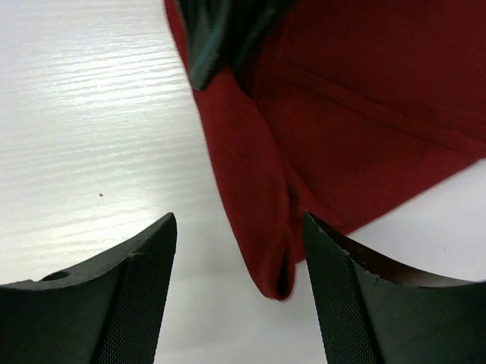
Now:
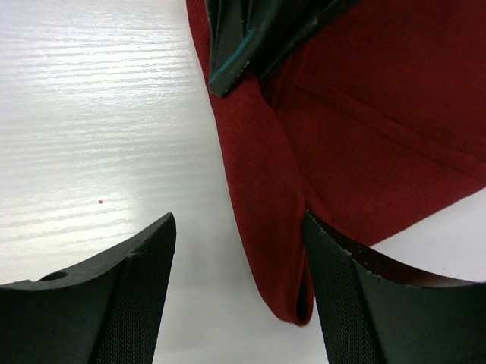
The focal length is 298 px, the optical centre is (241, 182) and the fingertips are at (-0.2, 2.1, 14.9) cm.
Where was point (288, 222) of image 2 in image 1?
[272, 206]
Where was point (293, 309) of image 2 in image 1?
[274, 285]
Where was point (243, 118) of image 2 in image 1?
[221, 109]
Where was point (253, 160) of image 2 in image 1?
[234, 148]
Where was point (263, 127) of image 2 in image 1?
[242, 115]
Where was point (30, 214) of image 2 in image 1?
[40, 213]
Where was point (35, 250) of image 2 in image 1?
[46, 247]
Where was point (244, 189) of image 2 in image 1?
[227, 175]
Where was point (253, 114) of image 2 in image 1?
[230, 104]
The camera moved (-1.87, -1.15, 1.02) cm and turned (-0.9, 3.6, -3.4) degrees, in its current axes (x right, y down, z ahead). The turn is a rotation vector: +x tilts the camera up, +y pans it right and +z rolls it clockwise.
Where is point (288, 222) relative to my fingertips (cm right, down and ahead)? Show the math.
Match in image 1: (272, 206)
Lens distortion: small
Corrected for the turn = (272, 206) rotated by (0.9, -3.6, 3.4) degrees = (252, 202)
Parallax in x = 252 - 288 = -36 px
Pixels from centre = 252 - 241 = 11 px
Depth = (focal length * move right - pixels from centre * move ahead) / parallax = (298 * (-1.87) - 11 * 1.02) / (-36) = (-557.26 - 11.22) / (-36) = -568.48 / (-36) = 15.8 cm
Right of the camera = (x - centre x) * depth / focal length = (288 - 241) * 15.8 / 298 = 2.5 cm
Down from the camera = (y - centre y) * depth / focal length = (222 - 182) * 15.8 / 298 = 2.1 cm
From the fingertips = (right, down, depth) - fingertips = (2.5, 2.1, 15.8) - (-0.2, 2.1, 14.9) = (2.7, 0.0, 0.9) cm
Would closing now pinch that exact spot? maybe
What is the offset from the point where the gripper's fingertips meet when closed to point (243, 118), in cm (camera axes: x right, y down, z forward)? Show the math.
Match in image 1: (221, 109)
Lens distortion: small
Corrected for the turn = (221, 109) rotated by (0.9, -3.6, 3.4) degrees = (207, 102)
Parallax in x = 207 - 243 = -36 px
Pixels from centre = 207 - 241 = -34 px
Depth = (focal length * move right - pixels from centre * move ahead) / parallax = (298 * (-1.87) - (-34) * 1.02) / (-36) = (-557.26 - (-34.68)) / (-36) = -522.58 / (-36) = 14.5 cm
Right of the camera = (x - centre x) * depth / focal length = (243 - 241) * 14.5 / 298 = 0.1 cm
Down from the camera = (y - centre y) * depth / focal length = (118 - 182) * 14.5 / 298 = -3.1 cm
From the fingertips = (right, down, depth) - fingertips = (0.1, -3.1, 14.5) - (-0.2, 2.1, 14.9) = (0.3, -5.2, -0.4) cm
Would closing now pinch that exact spot? no
